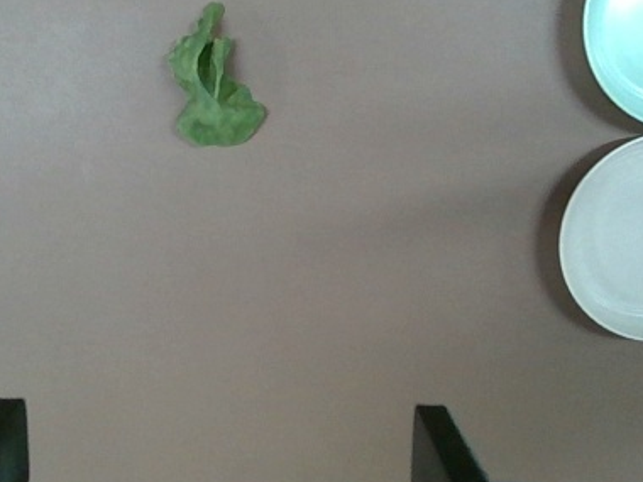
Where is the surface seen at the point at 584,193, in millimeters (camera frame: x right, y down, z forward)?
(240, -44, 623)

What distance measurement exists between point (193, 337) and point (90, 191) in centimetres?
17.1

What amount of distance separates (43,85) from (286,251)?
0.272m

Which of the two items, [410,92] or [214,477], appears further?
[214,477]

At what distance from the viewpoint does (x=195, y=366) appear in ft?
2.112

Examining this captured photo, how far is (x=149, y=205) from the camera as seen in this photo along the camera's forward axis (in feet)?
1.978

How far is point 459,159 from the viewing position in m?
0.619

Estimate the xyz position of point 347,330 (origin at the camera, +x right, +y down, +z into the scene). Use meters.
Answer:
(0.024, 0.086, 0.649)

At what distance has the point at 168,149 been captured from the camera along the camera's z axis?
1.944ft

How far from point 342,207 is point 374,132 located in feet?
0.247

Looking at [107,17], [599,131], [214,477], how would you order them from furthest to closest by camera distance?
[214,477]
[599,131]
[107,17]

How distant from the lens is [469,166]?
622 mm

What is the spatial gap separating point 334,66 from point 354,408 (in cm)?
33.3

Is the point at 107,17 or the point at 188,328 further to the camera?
the point at 188,328

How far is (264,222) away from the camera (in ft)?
2.023

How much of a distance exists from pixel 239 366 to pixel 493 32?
15.48 inches

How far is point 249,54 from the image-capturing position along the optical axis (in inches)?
22.81

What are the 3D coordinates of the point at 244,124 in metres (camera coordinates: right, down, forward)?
(-0.069, -0.104, 0.576)

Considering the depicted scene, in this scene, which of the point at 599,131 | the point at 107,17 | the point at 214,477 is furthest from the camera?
the point at 214,477

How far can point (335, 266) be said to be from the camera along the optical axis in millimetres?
633

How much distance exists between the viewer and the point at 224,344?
641mm

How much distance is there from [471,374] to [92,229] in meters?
0.394

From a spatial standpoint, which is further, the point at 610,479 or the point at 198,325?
the point at 610,479
